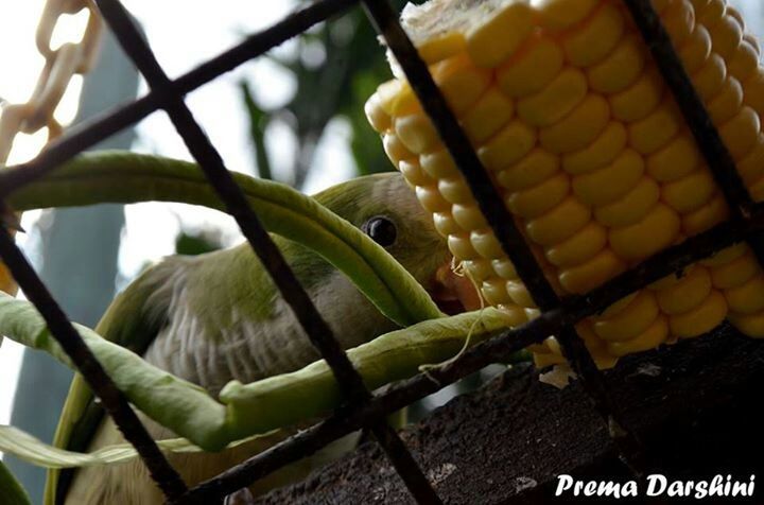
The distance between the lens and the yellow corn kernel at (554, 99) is nineteen centimetres.
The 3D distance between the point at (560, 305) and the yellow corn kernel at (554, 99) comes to three centimetres.
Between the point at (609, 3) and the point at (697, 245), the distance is four centimetres.
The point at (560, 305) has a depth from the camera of nineteen centimetres.
